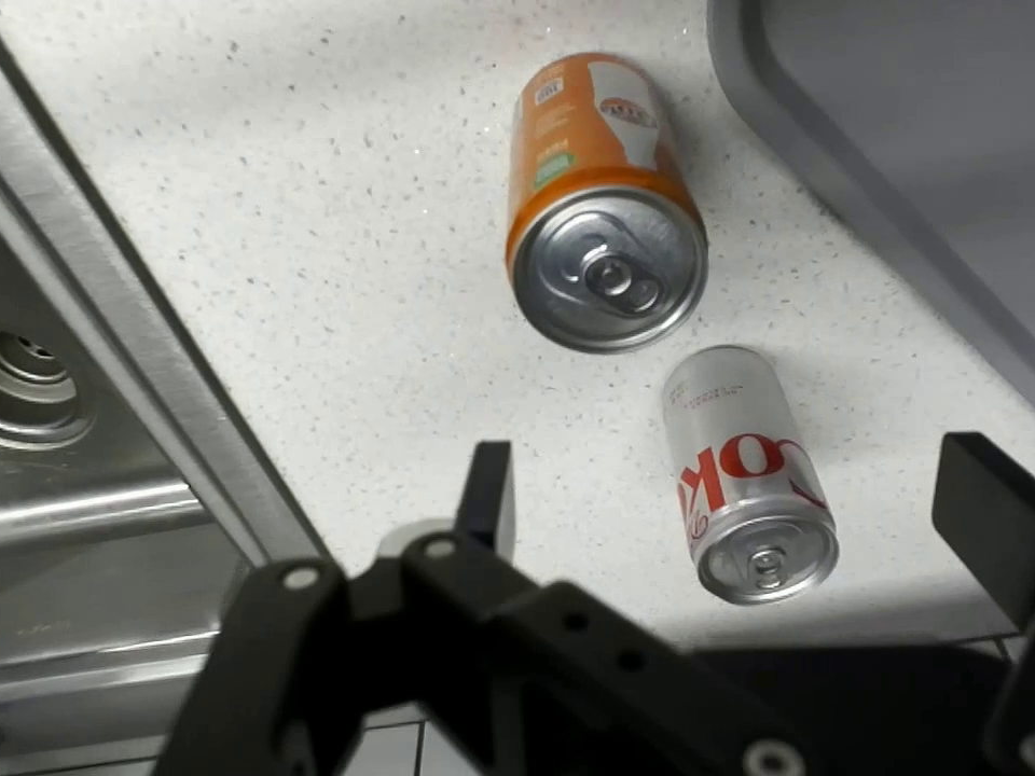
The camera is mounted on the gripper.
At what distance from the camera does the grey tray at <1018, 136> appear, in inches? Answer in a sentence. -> The distance from the camera to the grey tray at <1018, 136> is 11.9 inches.
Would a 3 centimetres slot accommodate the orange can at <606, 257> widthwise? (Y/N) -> N
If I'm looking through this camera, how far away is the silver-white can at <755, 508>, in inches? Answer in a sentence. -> Looking through the camera, the silver-white can at <755, 508> is about 11.4 inches away.
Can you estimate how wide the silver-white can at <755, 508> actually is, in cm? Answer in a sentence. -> Measured across, the silver-white can at <755, 508> comes to 5.4 centimetres.
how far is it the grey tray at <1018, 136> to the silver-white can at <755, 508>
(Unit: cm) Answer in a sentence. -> Between the grey tray at <1018, 136> and the silver-white can at <755, 508>, the distance is 17.6 centimetres.
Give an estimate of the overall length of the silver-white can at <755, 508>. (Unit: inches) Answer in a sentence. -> The longest measurement of the silver-white can at <755, 508> is around 4.4 inches.
